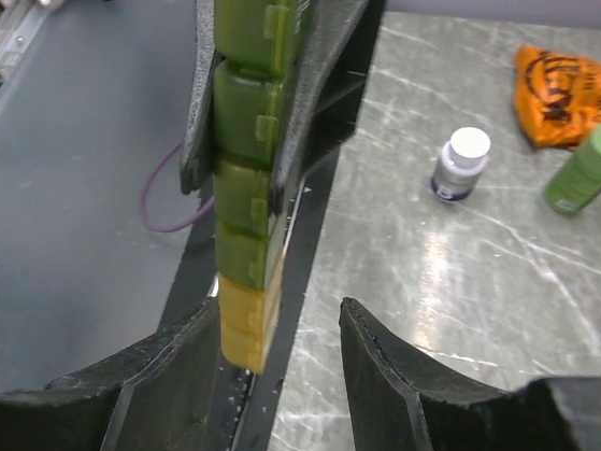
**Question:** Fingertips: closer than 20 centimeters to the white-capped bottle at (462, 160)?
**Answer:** No.

